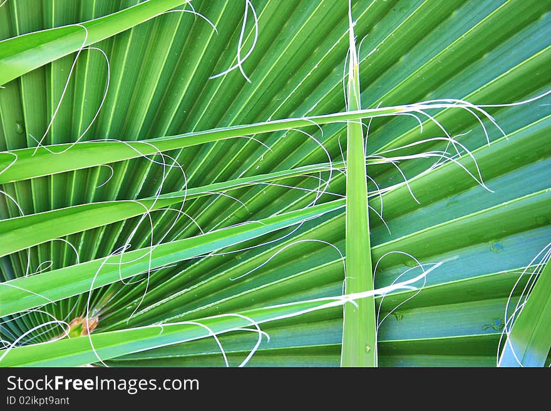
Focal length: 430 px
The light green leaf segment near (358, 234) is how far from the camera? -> 526 mm
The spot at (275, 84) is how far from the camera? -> 643 mm
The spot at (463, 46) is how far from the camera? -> 575 mm
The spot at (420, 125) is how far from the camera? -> 597 mm
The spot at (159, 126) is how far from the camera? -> 665 mm
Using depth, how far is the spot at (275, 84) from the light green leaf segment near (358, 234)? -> 267 mm
